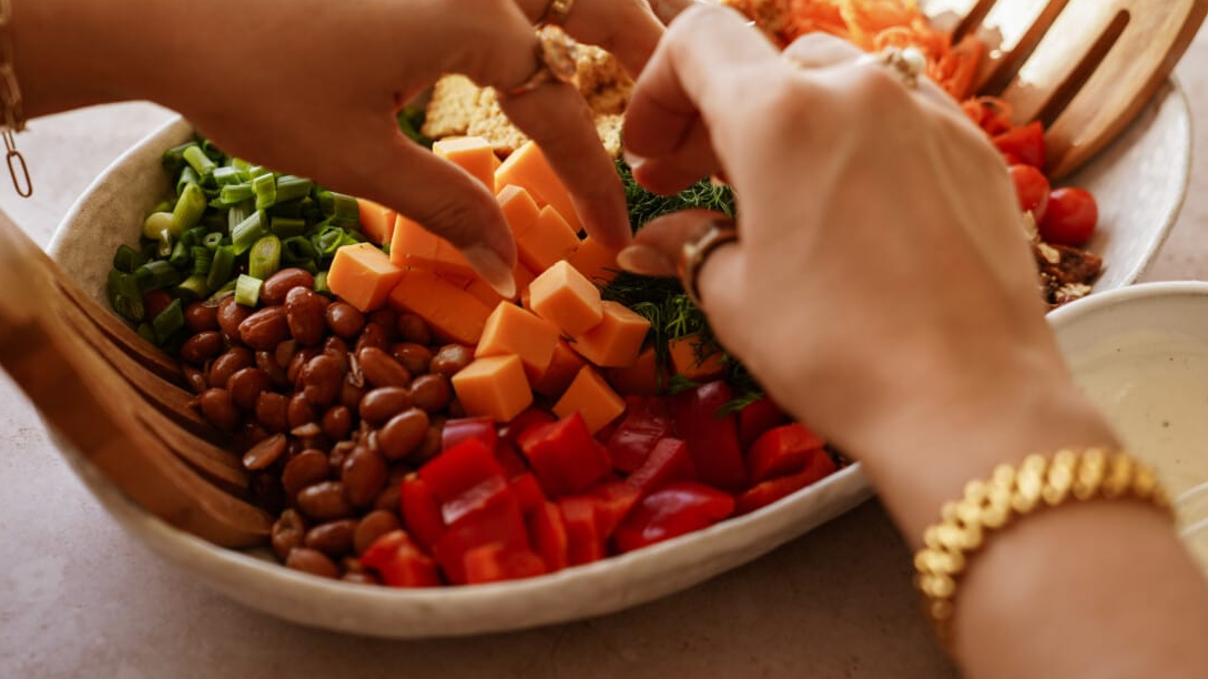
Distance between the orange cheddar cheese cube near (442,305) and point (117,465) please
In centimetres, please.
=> ~12.0 cm
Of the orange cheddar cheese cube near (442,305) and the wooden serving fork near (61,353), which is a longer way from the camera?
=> the orange cheddar cheese cube
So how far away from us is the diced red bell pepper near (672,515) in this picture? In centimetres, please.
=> ~44.1 cm
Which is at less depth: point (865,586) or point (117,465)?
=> point (117,465)
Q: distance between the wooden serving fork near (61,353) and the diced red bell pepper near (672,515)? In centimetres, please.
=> ~16.7 cm
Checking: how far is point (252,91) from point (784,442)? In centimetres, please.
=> ~17.8 cm
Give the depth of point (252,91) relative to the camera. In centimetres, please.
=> ~40.9 cm
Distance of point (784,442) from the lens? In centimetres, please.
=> ~45.7 cm
